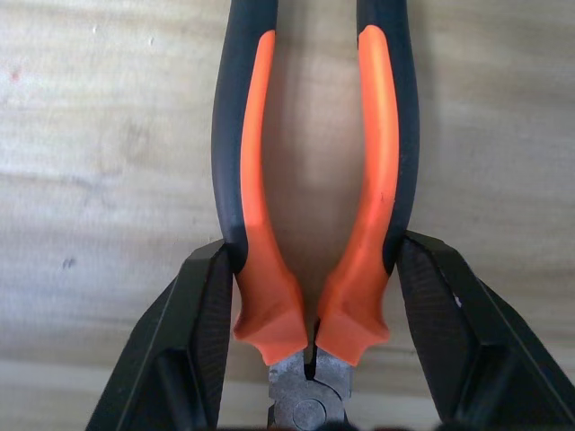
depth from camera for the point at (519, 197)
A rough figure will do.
That's 11 cm.
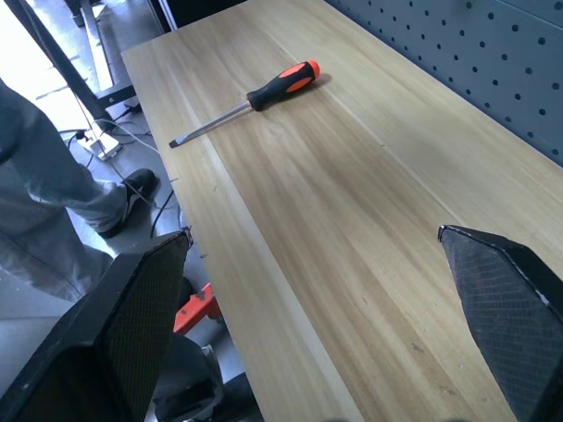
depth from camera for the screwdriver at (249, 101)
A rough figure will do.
That's 39 cm.
